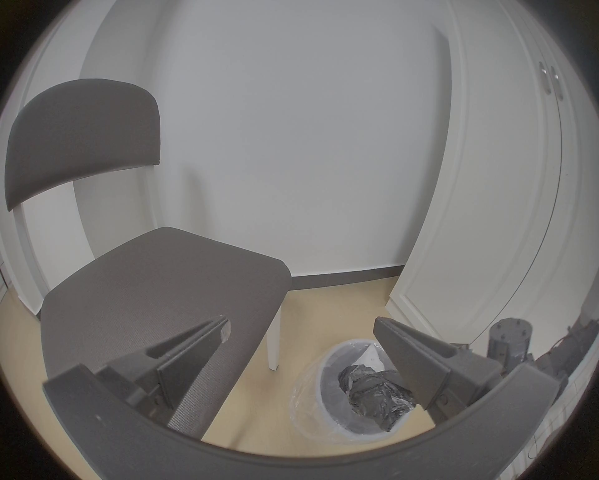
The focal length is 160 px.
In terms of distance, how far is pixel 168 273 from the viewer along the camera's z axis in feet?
0.661

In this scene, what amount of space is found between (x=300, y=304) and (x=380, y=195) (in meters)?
0.618

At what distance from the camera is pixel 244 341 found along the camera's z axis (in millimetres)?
146

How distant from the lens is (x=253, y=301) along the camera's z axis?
0.625 ft

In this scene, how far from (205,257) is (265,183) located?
36.6cm

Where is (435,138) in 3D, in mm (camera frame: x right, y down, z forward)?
(669, -505, 566)

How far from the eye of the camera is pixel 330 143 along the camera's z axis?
515 mm

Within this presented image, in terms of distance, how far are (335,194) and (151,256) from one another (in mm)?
600

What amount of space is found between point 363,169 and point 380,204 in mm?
191

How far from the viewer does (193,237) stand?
12.13 inches

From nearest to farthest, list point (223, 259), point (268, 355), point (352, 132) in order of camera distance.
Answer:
point (223, 259)
point (268, 355)
point (352, 132)

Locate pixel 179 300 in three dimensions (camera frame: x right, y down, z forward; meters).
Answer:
(-0.151, 0.075, 0.165)

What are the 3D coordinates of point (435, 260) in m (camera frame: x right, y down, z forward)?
(0.487, 0.069, 0.472)

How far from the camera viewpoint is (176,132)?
14.85 inches

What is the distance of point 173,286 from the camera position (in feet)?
0.599

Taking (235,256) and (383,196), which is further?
(383,196)

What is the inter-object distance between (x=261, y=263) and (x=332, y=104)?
1.842 feet

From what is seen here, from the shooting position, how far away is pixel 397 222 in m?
0.763

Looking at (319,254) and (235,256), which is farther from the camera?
(319,254)

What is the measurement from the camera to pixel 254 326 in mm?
166

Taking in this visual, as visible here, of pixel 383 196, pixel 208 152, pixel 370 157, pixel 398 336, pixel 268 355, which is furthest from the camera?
pixel 383 196

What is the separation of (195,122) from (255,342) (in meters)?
0.605

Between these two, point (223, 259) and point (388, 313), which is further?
point (388, 313)
